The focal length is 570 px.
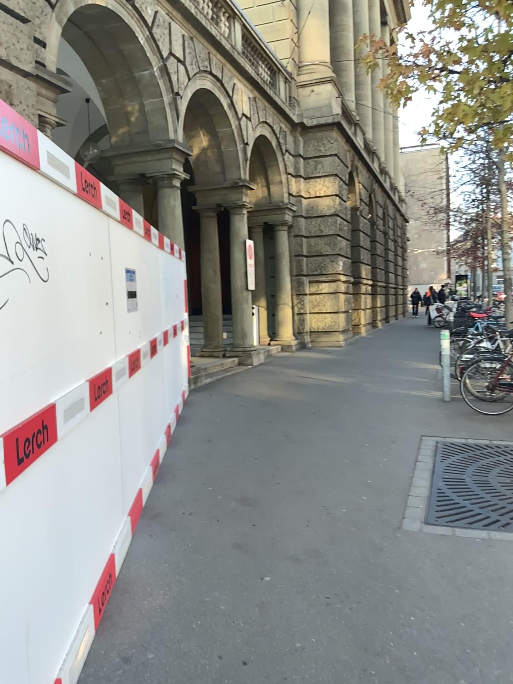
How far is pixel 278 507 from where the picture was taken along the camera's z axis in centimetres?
397

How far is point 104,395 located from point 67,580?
0.97m

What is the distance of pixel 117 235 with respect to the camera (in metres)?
3.49

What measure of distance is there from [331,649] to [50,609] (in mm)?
1179

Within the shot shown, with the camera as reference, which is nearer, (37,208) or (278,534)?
(37,208)

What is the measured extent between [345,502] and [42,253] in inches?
113

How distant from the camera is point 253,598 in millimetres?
2828

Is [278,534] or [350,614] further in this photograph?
[278,534]

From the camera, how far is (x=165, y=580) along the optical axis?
9.90ft

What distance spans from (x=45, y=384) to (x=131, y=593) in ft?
4.67

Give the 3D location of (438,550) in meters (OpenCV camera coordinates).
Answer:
(1.06, 1.25, 3.31)

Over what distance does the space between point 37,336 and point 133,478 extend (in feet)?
7.44

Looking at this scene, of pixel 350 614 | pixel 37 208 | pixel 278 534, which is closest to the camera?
pixel 37 208

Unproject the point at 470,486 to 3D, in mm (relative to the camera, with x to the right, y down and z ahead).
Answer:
(1634, 1154, 4336)

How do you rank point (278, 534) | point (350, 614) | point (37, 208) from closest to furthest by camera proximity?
point (37, 208) → point (350, 614) → point (278, 534)

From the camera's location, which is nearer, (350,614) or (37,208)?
(37,208)

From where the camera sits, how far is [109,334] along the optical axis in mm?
3148

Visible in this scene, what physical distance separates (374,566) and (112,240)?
7.75 feet

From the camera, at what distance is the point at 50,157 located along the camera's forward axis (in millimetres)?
2135

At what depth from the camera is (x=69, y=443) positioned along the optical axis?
2268mm

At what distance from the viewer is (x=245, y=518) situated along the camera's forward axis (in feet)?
12.5

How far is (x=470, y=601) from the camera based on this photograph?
2.76m

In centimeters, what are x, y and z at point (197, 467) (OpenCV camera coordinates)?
(-49, 113, 484)
